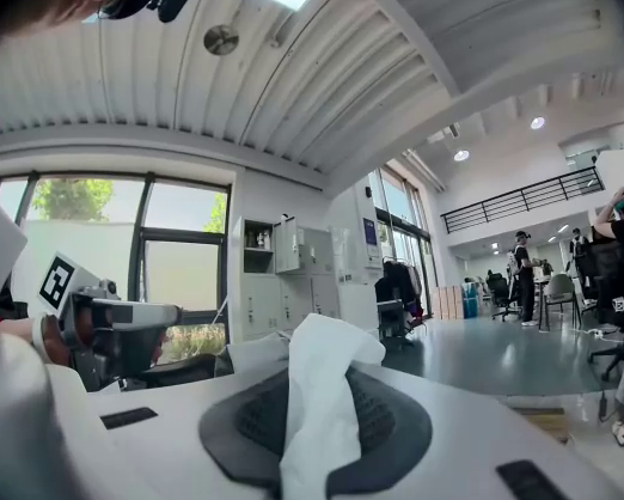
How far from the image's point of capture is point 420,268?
15.943 feet

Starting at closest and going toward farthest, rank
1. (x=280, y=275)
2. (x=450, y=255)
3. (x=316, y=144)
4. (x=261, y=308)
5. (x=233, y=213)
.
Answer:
(x=261, y=308)
(x=280, y=275)
(x=233, y=213)
(x=316, y=144)
(x=450, y=255)

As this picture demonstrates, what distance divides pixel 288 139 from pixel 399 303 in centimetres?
269.1

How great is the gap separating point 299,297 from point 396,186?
5.19m

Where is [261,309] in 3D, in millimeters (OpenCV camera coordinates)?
(-390, 444, 1307)

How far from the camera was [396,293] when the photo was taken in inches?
113.39

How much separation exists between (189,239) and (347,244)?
6.303ft

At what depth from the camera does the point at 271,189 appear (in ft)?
7.30

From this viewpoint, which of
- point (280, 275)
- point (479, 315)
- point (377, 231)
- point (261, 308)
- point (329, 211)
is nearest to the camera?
point (261, 308)

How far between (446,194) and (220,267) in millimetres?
7233

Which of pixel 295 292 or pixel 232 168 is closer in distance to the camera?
pixel 295 292

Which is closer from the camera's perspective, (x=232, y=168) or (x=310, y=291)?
(x=310, y=291)

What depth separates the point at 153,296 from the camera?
1500 mm

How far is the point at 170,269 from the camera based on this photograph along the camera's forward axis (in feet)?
5.43

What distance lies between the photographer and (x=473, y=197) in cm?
469.4

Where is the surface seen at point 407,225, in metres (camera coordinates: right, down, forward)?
(2.625, -0.723, 4.688)

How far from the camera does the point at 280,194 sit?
228.9cm

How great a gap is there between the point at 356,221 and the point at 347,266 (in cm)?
116.5

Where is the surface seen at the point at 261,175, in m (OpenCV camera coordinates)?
(-0.634, -0.941, 2.185)

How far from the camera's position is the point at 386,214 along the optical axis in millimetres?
4239

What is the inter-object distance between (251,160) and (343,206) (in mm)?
1582

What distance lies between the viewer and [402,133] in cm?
161.4

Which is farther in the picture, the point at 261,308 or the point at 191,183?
the point at 191,183
